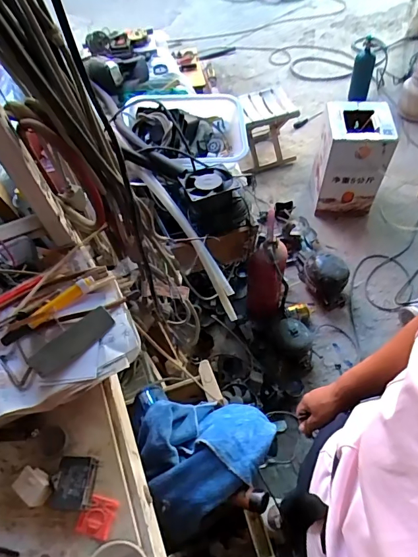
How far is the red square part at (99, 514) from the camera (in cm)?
39.4
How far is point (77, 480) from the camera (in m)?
0.39
